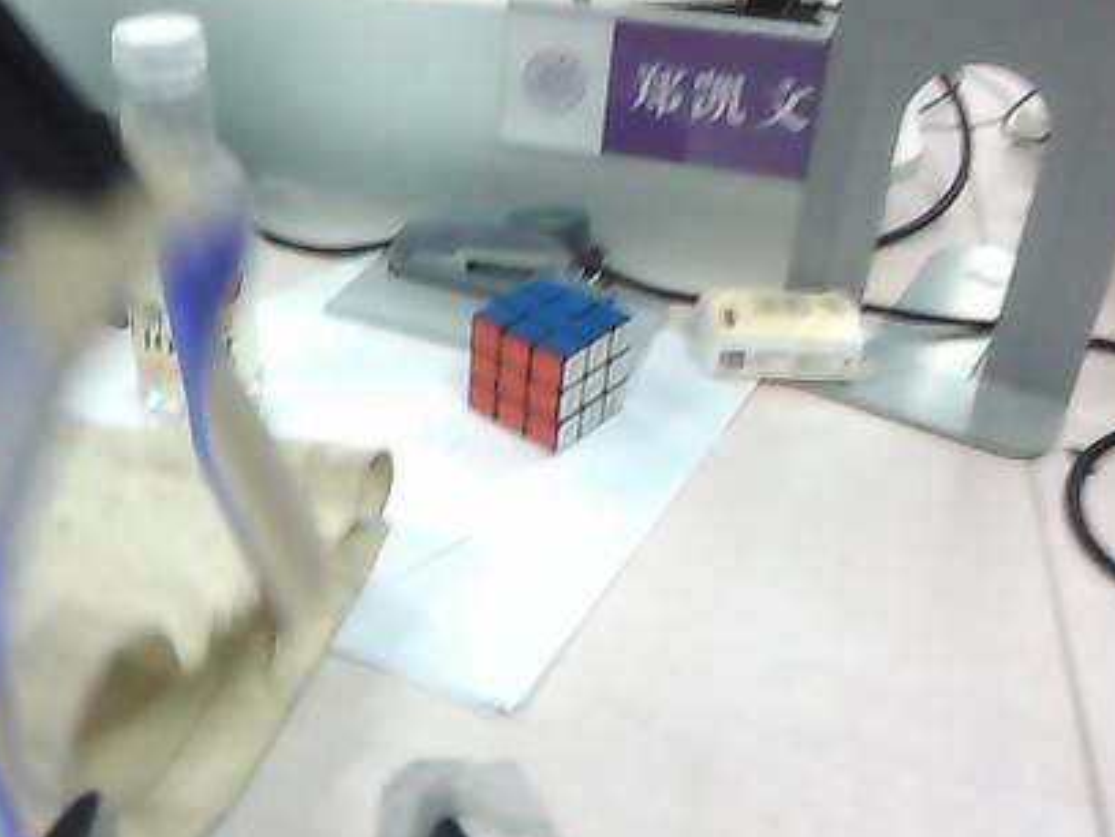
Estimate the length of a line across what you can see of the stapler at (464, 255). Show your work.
True span ~ 12.4 cm
Edge pixels: (388, 262), (590, 246)
Span in the image = sqrt((590 - 388)**2 + (262 - 246)**2) = 203 px
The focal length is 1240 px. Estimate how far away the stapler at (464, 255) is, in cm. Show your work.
Depth = focal length * true span / span in the image = 1240 * 12.4 / 203 = 75.7 cm
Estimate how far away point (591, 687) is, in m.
0.483
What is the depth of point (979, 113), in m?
0.995
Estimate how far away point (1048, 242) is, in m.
0.618
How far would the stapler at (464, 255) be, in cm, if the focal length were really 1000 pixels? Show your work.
Depth = focal length * true span / span in the image = 1000 * 12.4 / 203 = 61.1 cm
